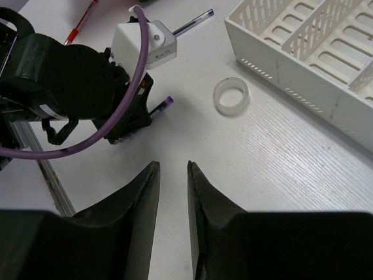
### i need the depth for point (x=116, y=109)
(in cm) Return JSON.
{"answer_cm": 24}

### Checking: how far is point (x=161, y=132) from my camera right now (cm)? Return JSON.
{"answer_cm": 40}

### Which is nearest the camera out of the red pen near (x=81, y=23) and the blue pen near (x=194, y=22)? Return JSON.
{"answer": "blue pen"}

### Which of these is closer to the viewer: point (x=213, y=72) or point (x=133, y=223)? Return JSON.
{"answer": "point (x=133, y=223)"}

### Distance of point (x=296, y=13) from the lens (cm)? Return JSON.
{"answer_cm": 38}

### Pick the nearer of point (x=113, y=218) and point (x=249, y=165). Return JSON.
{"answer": "point (x=113, y=218)"}

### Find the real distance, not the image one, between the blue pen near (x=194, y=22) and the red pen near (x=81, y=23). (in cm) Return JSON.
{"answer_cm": 28}

